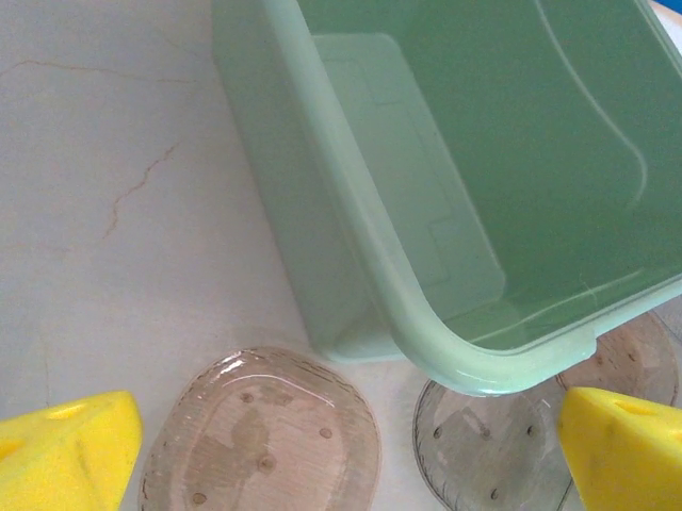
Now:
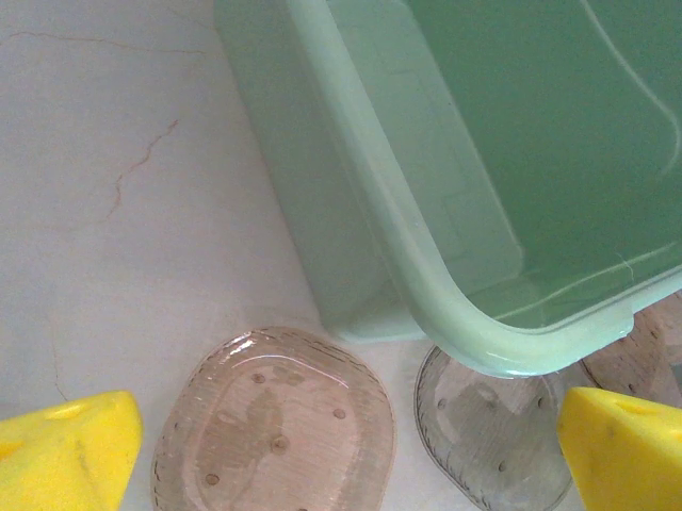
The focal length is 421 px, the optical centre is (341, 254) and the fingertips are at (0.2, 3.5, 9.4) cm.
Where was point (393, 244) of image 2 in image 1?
[374, 271]
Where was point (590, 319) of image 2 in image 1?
[556, 342]
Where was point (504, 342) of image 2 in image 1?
[477, 363]
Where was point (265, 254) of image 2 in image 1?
[256, 276]
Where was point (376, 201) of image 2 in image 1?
[359, 231]
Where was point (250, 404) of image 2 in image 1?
[238, 422]
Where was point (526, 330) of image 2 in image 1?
[498, 352]
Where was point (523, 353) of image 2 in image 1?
[495, 374]
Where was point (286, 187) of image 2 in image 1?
[277, 212]
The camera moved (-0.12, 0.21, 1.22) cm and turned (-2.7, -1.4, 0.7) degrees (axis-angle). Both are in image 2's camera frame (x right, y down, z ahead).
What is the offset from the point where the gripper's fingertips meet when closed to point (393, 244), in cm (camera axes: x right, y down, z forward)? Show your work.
In image 1: (374, 271)
Lens distortion: small
With the camera's turn undone = (374, 271) rotated by (2.7, 1.4, -0.7) degrees = (384, 251)
Parallax in x = 384 - 393 = -9 px, too small to triangulate
Depth by eye ~ 13.3 cm
Right of the camera = (x - centre x) * depth / focal length = (393 - 341) * 13.3 / 421 = 1.6 cm
Down from the camera = (y - centre y) * depth / focal length = (244 - 254) * 13.3 / 421 = -0.3 cm
From the fingertips = (right, down, depth) - fingertips = (1.6, -0.3, 13.3) - (0.2, 3.5, 9.4) = (1.4, -3.8, 3.9) cm
Between the fingers? no
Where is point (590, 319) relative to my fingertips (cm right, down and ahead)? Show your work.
In image 1: (556, 342)
Lens distortion: small, but the parallax is too slight for a reliable depth
Depth by eye ~ 14.4 cm
Right of the camera = (x - centre x) * depth / focal length = (590 - 341) * 14.4 / 421 = 8.5 cm
Down from the camera = (y - centre y) * depth / focal length = (319 - 254) * 14.4 / 421 = 2.2 cm
From the fingertips = (right, down, depth) - fingertips = (8.5, 2.2, 14.4) - (0.2, 3.5, 9.4) = (8.3, -1.3, 5.0) cm
Between the fingers? no
